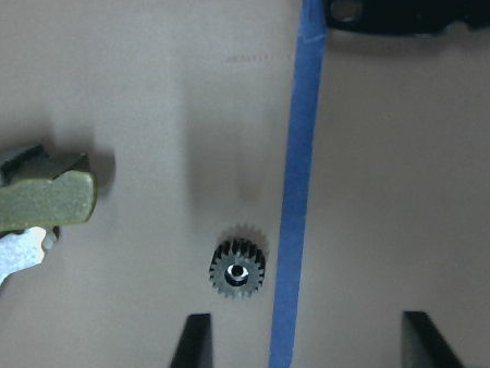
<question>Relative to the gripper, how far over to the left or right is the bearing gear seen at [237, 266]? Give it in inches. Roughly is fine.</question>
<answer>Left by 1 inch.</answer>
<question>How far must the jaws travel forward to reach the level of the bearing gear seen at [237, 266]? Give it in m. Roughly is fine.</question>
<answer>0.04 metres.</answer>
